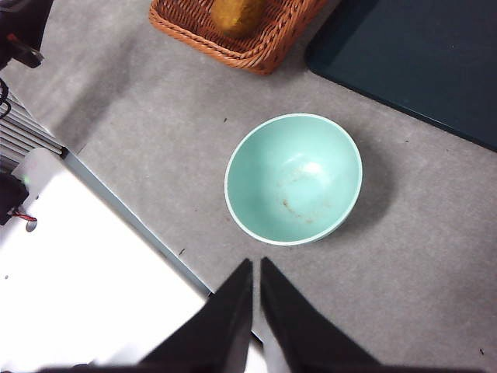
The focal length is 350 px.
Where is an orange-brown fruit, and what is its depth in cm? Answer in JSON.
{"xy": [237, 13], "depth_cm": 40.0}
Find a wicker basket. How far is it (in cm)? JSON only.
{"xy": [234, 42], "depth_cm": 43.7}
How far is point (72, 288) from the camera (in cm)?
40.0
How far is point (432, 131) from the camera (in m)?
0.324
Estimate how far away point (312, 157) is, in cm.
34.5
